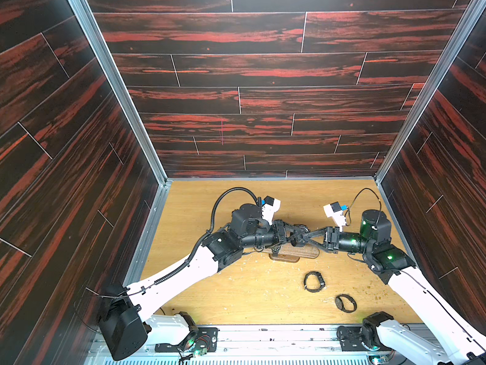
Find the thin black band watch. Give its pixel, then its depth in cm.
(338, 301), 81.5 cm
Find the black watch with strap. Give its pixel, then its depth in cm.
(322, 283), 83.8 cm
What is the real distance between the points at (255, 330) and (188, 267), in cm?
45.2
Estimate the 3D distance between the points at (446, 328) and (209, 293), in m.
0.701
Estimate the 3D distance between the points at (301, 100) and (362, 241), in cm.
60.0
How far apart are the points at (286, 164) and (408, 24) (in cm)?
67.6
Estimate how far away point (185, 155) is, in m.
1.125
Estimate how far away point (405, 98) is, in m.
0.914
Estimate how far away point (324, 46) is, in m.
0.752
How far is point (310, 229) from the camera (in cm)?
69.1
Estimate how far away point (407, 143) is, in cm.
102.2
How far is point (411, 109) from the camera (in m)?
0.944
